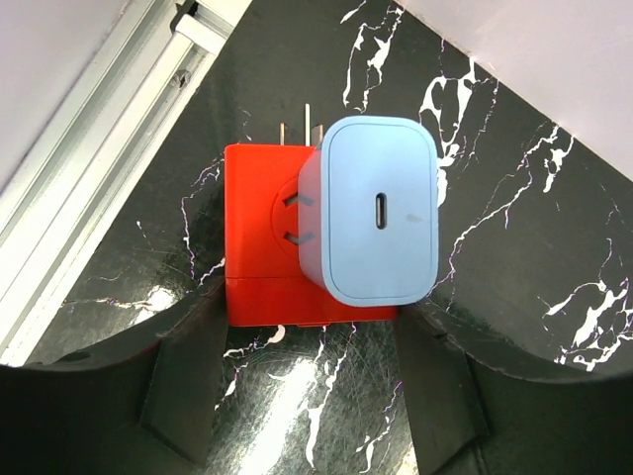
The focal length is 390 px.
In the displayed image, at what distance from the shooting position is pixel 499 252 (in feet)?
0.682

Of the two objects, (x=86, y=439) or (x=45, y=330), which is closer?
(x=86, y=439)

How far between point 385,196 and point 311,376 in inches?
4.89

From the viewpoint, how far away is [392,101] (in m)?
0.195

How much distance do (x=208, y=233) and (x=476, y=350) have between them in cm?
13.0

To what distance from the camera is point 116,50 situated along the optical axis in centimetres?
17.4

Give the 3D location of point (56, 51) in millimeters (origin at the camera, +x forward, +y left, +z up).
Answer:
(153, 105, 76)

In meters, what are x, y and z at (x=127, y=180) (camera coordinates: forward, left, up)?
(0.172, 0.085, 0.027)

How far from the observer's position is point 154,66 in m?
0.176

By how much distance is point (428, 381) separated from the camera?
103 mm

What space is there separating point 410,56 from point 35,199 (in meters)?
0.189

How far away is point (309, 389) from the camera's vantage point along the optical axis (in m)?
0.188

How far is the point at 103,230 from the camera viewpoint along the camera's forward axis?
16.9 cm

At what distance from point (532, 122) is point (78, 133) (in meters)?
0.229

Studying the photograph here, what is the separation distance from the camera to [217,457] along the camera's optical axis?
181 mm

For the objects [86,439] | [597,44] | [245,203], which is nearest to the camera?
[86,439]

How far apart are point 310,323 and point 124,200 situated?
0.104 m

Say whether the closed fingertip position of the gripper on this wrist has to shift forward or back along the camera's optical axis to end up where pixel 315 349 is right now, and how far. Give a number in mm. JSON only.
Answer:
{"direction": "forward", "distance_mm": 39}

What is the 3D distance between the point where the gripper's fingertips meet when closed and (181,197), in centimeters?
7.7

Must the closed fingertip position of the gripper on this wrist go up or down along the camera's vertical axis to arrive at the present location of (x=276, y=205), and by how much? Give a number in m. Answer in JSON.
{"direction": "up", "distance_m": 0.031}

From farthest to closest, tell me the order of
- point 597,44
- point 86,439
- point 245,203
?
1. point 597,44
2. point 245,203
3. point 86,439

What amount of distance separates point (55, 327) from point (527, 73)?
25.7 cm

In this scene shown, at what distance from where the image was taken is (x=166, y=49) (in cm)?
17.9

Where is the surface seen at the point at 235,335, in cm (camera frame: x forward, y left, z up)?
(18.0, 3.8, -4.4)

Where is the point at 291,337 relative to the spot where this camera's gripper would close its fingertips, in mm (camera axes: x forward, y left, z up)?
(36, 11, -27)

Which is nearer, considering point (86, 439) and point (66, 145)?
point (86, 439)

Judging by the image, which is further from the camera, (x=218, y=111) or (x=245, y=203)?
(x=218, y=111)
